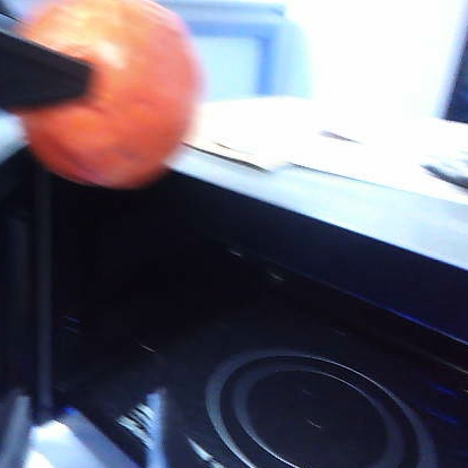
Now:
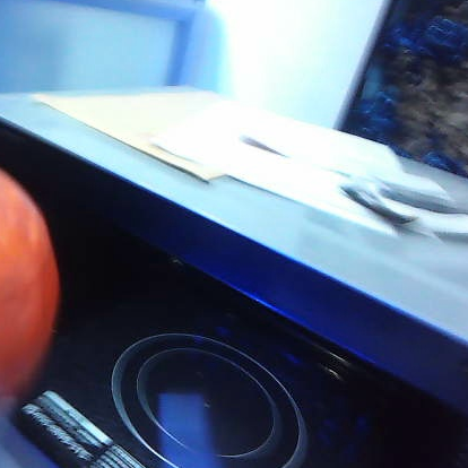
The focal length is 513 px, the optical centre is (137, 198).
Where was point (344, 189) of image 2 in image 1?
[424, 166]
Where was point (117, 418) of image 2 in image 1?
[216, 436]
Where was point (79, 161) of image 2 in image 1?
hidden
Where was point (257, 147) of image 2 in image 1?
[335, 138]
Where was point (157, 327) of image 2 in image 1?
[258, 344]
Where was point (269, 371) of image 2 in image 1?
[388, 388]
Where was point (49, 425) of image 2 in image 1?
[143, 438]
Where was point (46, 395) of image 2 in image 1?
[140, 408]
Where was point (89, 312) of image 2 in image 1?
[186, 331]
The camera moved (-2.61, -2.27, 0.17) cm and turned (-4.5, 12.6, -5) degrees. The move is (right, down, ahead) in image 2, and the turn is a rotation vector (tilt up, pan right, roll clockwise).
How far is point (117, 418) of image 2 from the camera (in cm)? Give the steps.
Match in image 1: (216, 436)
Lens distortion: small
With the camera's turn undone = (216, 436) rotated by (4.5, -12.6, 5) degrees = (83, 388)
Parallax in x = 83 − 117 = -34 px
Pixels from centre = 83 − 137 = -54 px
Depth = (focal length × move right − pixels from centre × move ahead) ÷ parallax = (513 × (-2.61) − (-54) × 0.17) ÷ (-34) = (-1338.93 − (-9.18)) ÷ (-34) = -1329.75 ÷ (-34) = 39.1 cm
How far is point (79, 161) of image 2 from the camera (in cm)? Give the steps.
Match in image 1: hidden, so can't triangulate
Estimated depth ≈ 26.7 cm
